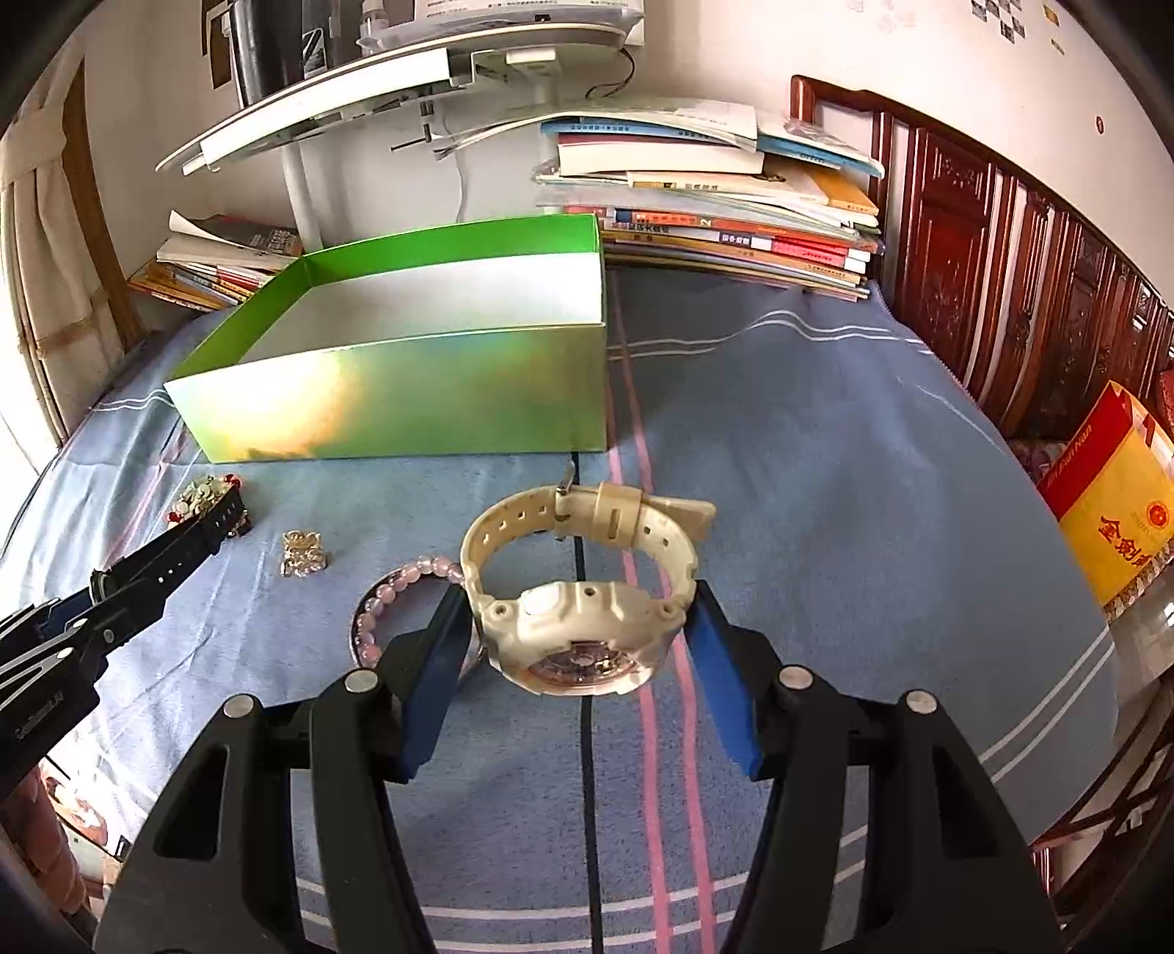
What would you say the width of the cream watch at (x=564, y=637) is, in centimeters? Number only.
5.7

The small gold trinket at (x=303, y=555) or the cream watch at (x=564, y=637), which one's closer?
cream watch

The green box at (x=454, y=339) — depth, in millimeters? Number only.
178

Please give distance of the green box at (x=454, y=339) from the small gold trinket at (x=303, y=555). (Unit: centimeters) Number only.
11.9

